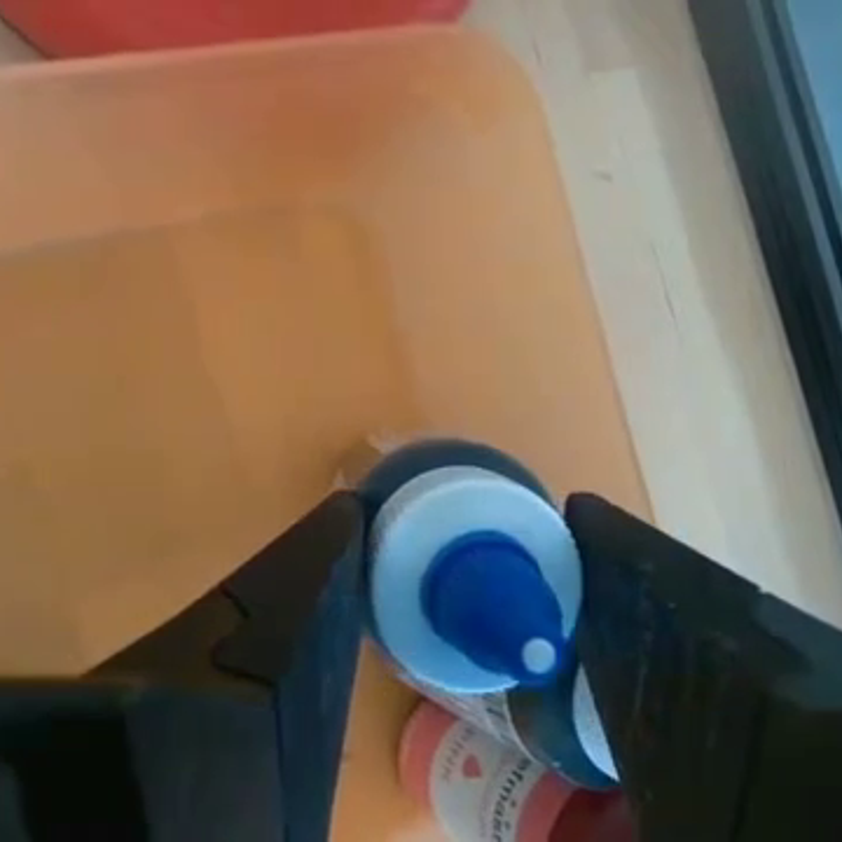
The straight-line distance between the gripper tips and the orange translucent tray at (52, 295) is 11.8cm.
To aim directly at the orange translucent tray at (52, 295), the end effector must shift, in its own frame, up.
